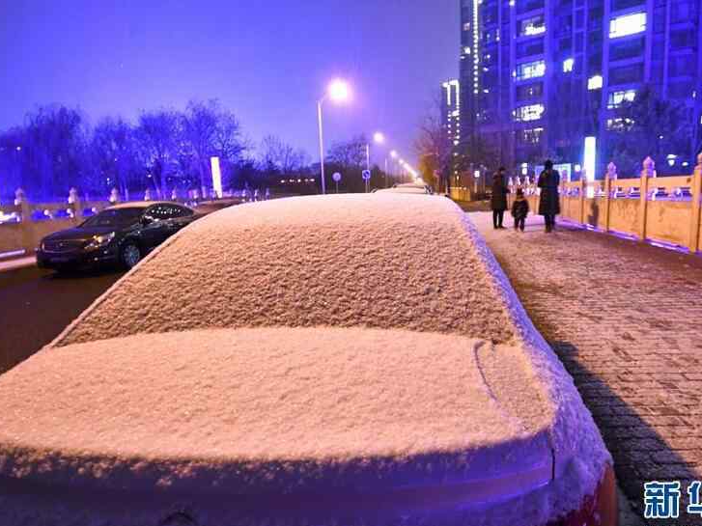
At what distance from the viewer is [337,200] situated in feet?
9.72

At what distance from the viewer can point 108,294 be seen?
2318mm

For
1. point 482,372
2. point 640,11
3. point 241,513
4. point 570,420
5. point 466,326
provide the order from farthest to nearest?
point 640,11 → point 466,326 → point 482,372 → point 570,420 → point 241,513

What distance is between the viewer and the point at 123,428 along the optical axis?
48.4 inches

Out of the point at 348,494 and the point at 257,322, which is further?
the point at 257,322

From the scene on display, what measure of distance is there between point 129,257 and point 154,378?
1020cm

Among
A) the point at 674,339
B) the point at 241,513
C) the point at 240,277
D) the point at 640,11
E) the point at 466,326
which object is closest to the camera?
the point at 241,513

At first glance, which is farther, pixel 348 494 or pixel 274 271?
pixel 274 271

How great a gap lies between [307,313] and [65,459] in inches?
42.2

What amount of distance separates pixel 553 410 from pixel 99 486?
112 cm

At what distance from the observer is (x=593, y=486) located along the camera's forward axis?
1.20 m

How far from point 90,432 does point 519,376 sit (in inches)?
48.1

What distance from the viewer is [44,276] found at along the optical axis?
10675mm

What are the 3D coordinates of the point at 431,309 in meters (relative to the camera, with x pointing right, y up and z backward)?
(0.34, -0.20, -2.00)

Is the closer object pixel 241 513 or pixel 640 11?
pixel 241 513

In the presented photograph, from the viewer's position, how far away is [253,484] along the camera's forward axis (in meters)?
1.03

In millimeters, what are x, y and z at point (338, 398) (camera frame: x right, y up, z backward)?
(-35, -383, -1348)

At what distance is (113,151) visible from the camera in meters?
64.4

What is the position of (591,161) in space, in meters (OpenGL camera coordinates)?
(20.07, 8.46, -39.21)

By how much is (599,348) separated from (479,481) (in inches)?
163

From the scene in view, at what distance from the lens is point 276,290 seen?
7.11ft

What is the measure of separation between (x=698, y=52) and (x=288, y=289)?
8114 centimetres

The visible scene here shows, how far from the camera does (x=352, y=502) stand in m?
1.02
